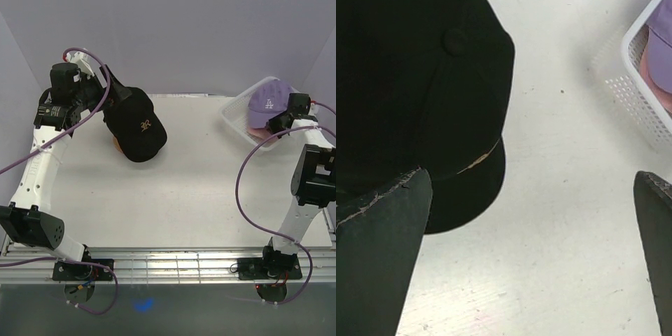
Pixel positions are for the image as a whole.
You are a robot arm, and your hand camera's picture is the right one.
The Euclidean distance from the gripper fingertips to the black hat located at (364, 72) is 12.8 cm.
